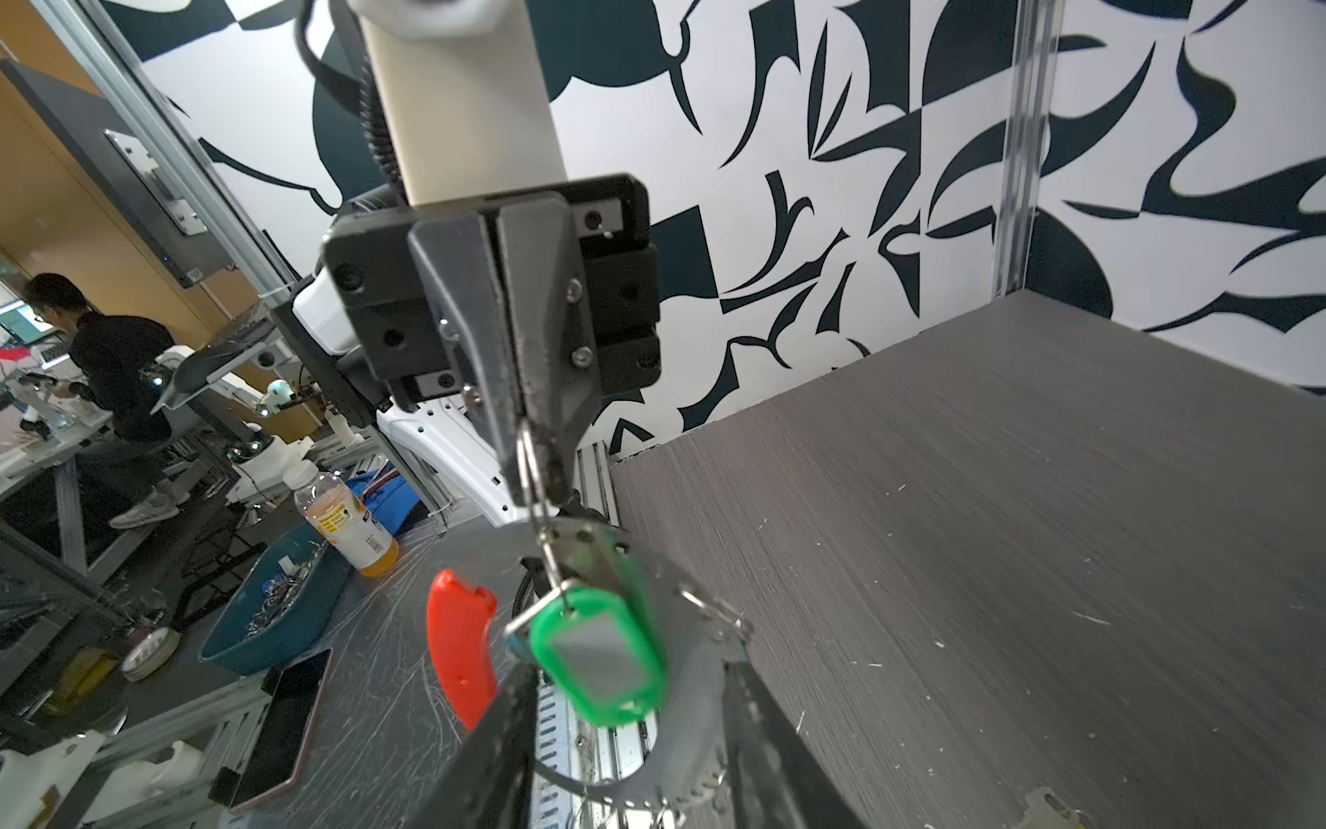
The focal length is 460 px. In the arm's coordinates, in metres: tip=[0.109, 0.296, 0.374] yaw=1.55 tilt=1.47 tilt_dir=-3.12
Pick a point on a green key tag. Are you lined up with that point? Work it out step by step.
Green key tag: at (591, 646)
Spot straight below the gripper: (627, 683)
Error right in the image ~ -0.004 m
Error up in the image ~ 0.004 m
Image right, in the arm's axes = (cos(yaw), sin(yaw)) = (cos(1.55), sin(1.55)) = (0.021, 1.000)
Image up, in the arm's axes = (-sin(yaw), cos(yaw)) = (-1.000, 0.021)
Move = error right * image right + error up * image up = -0.004 * (0.021, 1.000) + 0.004 * (-1.000, 0.021) = (-0.004, -0.004) m
Goal = tip + move = (0.109, 0.296) + (-0.004, -0.004) = (0.105, 0.292) m
Distance to move = sqrt((-0.004)**2 + (-0.004)**2) = 0.006 m
Lined up (within 0.02 m)? 0.006 < 0.02, so yes
